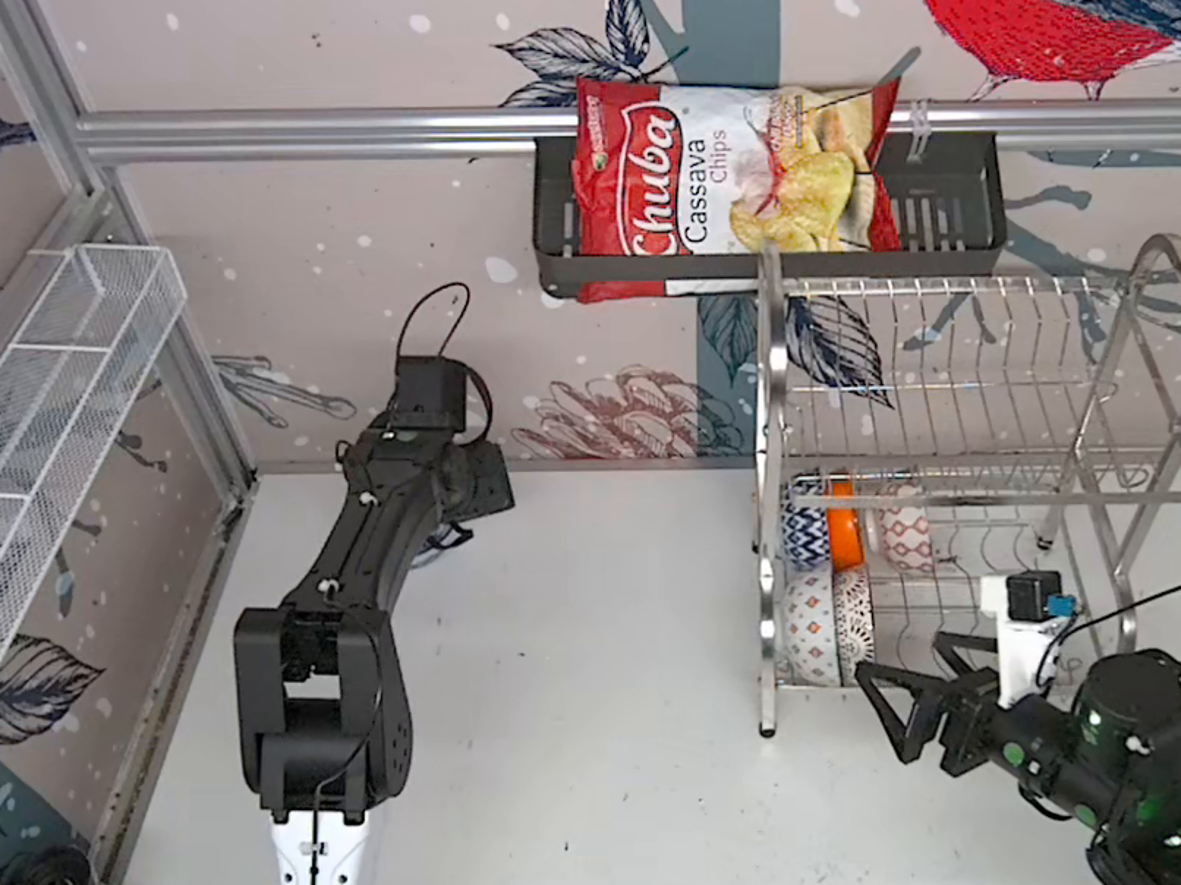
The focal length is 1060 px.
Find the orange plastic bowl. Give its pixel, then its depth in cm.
(847, 545), 101.3 cm
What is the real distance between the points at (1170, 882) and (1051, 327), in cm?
69.9
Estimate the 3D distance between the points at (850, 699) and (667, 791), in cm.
18.7
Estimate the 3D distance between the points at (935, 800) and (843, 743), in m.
0.097
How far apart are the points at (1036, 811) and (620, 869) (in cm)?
35.9
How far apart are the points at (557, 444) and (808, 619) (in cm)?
47.7
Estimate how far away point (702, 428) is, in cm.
126.6
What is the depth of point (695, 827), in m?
0.954
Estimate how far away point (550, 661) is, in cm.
107.2
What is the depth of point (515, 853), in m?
0.935
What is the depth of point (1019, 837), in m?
0.936
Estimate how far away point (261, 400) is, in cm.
123.0
